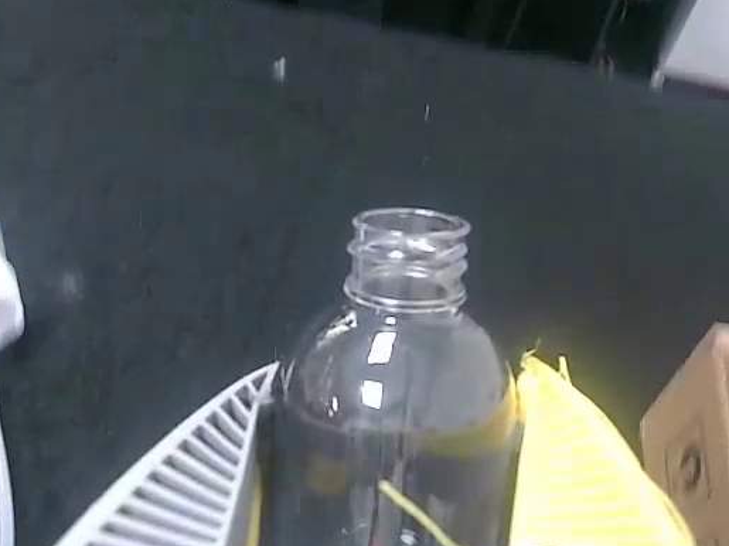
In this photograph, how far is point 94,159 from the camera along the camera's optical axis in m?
0.30

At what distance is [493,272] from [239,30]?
0.774ft

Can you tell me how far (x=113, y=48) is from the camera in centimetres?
37.1

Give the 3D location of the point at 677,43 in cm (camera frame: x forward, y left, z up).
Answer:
(160.3, -77.9, 57.2)

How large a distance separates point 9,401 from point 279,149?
0.17m

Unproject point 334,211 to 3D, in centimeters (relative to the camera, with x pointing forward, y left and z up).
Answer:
(29.2, 1.3, 2.8)

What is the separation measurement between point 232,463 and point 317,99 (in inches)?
11.12

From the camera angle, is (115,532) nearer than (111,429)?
Yes

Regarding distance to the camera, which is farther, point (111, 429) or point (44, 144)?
point (44, 144)

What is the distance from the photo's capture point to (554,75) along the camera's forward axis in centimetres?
39.4

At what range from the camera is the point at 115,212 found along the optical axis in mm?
275

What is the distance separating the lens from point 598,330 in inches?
10.09

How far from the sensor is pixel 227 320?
243 mm

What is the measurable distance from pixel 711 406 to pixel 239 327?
0.16 m

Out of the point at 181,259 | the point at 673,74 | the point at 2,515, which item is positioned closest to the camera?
the point at 2,515

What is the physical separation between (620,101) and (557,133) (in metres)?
0.06

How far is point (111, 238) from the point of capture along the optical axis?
0.27m

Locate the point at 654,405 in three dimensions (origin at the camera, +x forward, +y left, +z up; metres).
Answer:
(0.218, -0.099, -0.045)

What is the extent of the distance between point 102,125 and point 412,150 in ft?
0.50

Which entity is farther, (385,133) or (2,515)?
(385,133)

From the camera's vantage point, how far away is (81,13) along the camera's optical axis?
0.40 metres

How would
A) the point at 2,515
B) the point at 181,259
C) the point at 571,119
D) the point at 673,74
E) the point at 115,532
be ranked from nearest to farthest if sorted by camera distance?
the point at 115,532 < the point at 2,515 < the point at 181,259 < the point at 571,119 < the point at 673,74

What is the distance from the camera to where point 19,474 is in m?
0.20
